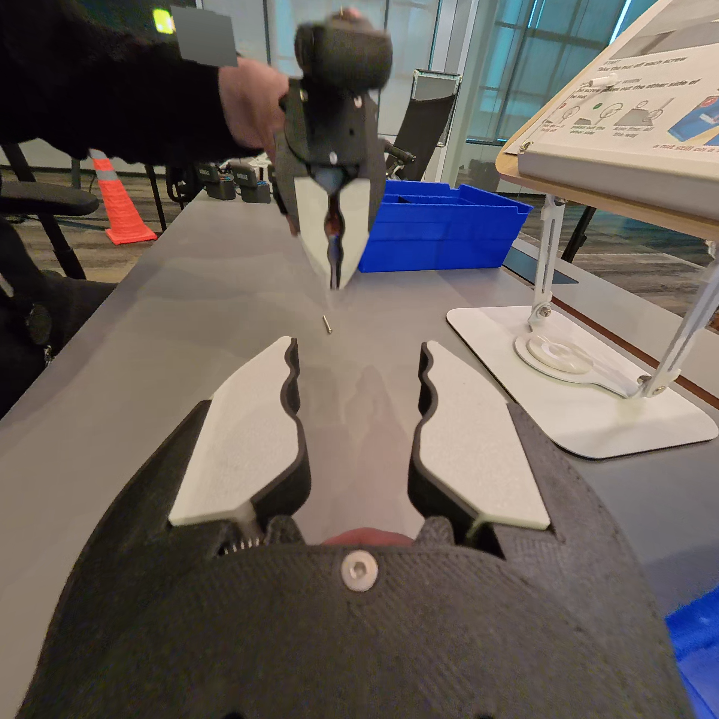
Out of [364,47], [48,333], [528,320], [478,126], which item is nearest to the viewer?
[364,47]

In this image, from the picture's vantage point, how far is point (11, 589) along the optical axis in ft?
0.456

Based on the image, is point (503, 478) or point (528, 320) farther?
point (528, 320)

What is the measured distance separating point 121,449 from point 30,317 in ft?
0.547

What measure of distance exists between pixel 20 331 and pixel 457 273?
1.714ft

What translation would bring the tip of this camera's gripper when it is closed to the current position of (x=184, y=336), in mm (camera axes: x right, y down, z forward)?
(-176, -15, 158)

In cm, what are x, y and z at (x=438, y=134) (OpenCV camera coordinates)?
(30.8, -87.3, 117.4)

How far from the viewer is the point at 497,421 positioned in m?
0.085

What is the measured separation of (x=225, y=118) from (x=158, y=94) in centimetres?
6.2

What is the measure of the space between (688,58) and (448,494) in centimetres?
37.8

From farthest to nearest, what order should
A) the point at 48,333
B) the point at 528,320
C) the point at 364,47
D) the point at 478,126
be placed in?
1. the point at 478,126
2. the point at 528,320
3. the point at 48,333
4. the point at 364,47

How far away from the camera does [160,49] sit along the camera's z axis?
0.267 meters

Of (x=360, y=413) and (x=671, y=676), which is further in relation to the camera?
(x=360, y=413)

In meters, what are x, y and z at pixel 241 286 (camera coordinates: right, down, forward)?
(-0.156, -0.097, 0.401)

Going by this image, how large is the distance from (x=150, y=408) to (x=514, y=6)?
6376mm

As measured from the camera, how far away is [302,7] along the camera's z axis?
369.1 centimetres

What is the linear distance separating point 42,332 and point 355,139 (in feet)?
1.039

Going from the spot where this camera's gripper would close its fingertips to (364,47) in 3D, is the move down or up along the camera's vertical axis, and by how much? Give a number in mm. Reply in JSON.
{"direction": "up", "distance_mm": 151}

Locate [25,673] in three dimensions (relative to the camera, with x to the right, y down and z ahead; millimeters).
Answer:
(-132, 124, 119)

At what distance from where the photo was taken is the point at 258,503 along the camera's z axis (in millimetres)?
65

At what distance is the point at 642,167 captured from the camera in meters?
0.183

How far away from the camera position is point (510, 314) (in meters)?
0.392

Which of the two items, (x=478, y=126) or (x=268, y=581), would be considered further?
(x=478, y=126)

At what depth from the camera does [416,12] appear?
12.986 feet

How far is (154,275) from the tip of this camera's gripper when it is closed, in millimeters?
393

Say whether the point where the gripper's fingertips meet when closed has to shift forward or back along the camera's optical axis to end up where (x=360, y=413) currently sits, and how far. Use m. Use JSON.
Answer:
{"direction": "forward", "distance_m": 0.098}

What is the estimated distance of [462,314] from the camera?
38.4 centimetres
